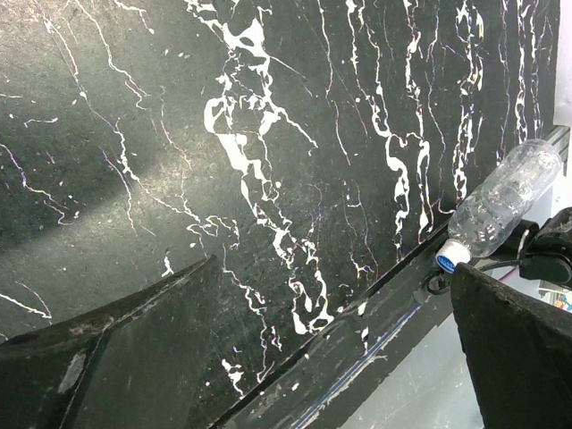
How far should the end effector advance along its axis to be level with the blue label @ x=444, y=263? (Unit: cm) Leave out the unit.
15.4

what is distance of the bottle to the camera
(Unit: cm) Leave out the unit.
42.3

Which way should the end effector shift to line up with the blue label @ x=444, y=263, left or right?
right

In order to align with the bottle, should the arm translate left or right?
right

